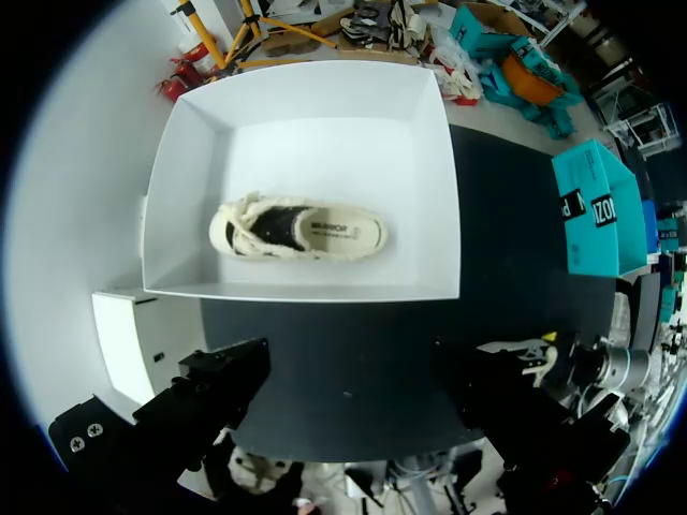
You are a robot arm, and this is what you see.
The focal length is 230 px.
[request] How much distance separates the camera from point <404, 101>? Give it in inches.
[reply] Roughly 11.2 in.
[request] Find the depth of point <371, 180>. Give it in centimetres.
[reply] Close to 34.2 cm.
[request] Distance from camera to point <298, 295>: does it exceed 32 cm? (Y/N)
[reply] N
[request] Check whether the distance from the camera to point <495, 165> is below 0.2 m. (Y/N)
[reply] N
